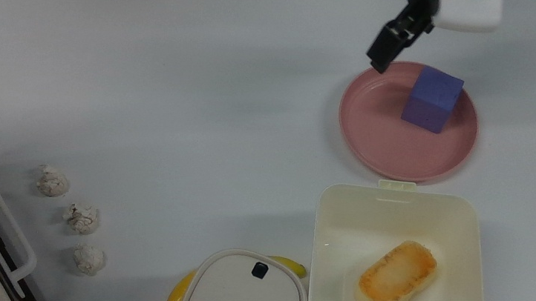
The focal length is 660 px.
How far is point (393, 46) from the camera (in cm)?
74.9
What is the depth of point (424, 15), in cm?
73.0
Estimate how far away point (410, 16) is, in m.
0.743
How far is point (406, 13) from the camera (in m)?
0.747
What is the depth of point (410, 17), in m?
0.744
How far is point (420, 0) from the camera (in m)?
0.716
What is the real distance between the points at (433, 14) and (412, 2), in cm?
7.8
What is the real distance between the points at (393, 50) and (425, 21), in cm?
5.0
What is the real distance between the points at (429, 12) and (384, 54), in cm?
7.1
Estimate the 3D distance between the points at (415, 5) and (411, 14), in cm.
1.6
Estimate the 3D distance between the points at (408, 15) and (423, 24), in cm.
2.8
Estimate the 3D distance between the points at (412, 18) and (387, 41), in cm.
3.7
